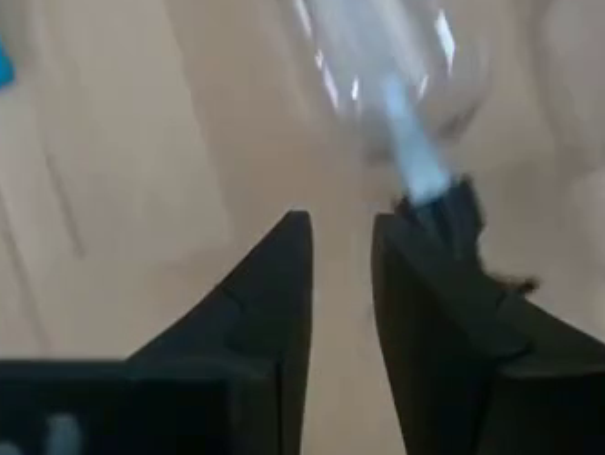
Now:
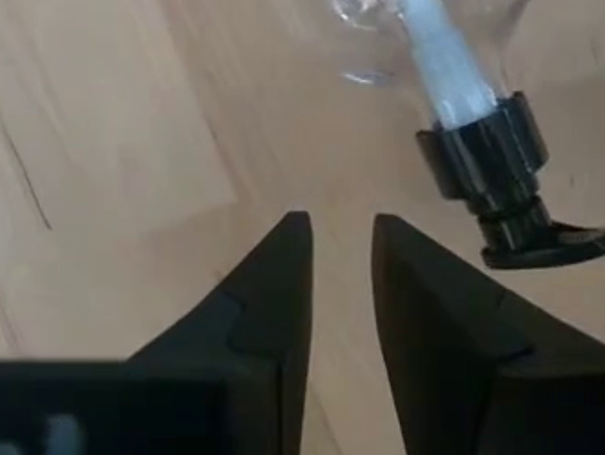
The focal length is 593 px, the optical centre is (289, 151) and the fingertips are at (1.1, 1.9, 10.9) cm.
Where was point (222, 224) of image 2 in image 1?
[224, 260]
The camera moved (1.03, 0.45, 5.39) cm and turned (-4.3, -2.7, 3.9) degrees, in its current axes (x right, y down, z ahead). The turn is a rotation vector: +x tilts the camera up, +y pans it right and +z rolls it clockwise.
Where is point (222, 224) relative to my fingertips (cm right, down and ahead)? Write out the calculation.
In image 1: (224, 260)
Lens distortion: small
Corrected for the turn = (224, 260) rotated by (4.3, 2.7, -3.9) degrees = (259, 217)
Disparity in x = 259 - 222 = 37 px
Pixels from centre = 259 - 289 = -30 px
Depth = (focal length · move right - pixels from centre · move ahead) / disparity = (593 · 1.03 - (-30) · 5.39) / 37 = (610.79 - (-161.7)) / 37 = 772.49 / 37 = 20.9 cm
Right of the camera = (x - centre x) · depth / focal length = (222 - 289) · 20.9 / 593 = -2.4 cm
Down from the camera = (y - centre y) · depth / focal length = (224 - 151) · 20.9 / 593 = 2.6 cm
From the fingertips = (right, down, depth) - fingertips = (-2.4, 2.6, 20.9) - (1.1, 1.9, 10.9) = (-3.5, 0.7, 10.0) cm
Would closing now pinch that exact spot? no
